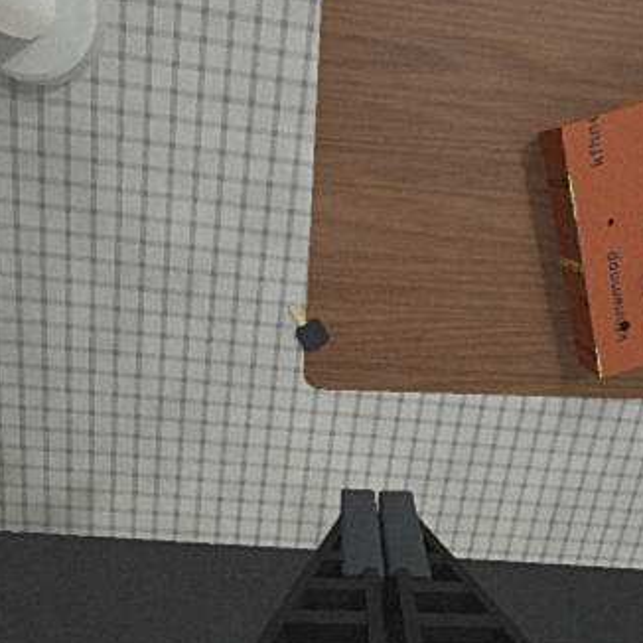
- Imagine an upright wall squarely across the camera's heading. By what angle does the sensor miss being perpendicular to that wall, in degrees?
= 15
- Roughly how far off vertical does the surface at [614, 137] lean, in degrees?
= 90
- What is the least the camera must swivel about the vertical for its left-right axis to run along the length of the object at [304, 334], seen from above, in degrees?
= 58
